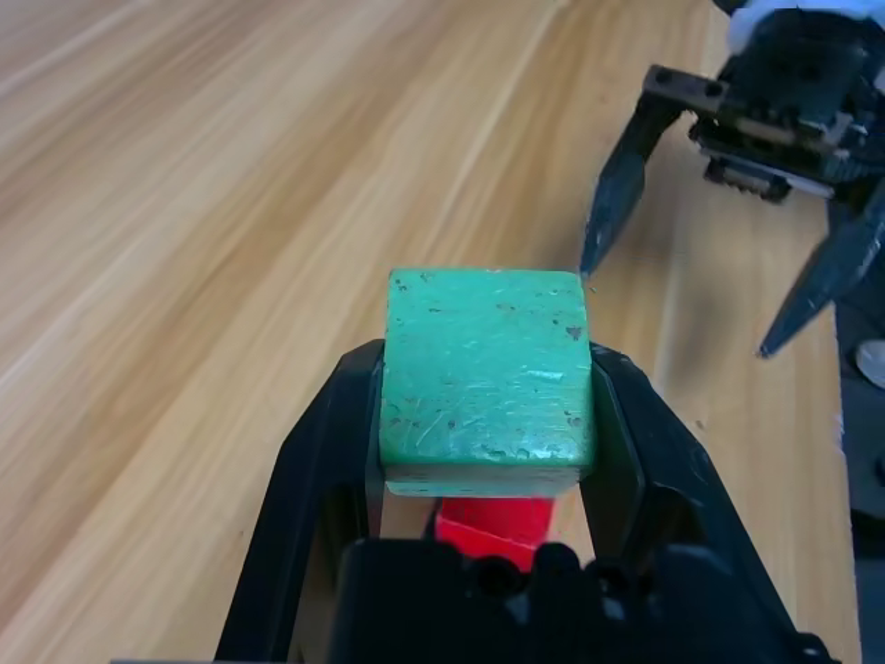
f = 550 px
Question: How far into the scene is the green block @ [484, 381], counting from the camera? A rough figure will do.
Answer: 10 centimetres.

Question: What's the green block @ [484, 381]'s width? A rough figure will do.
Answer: 4 centimetres.

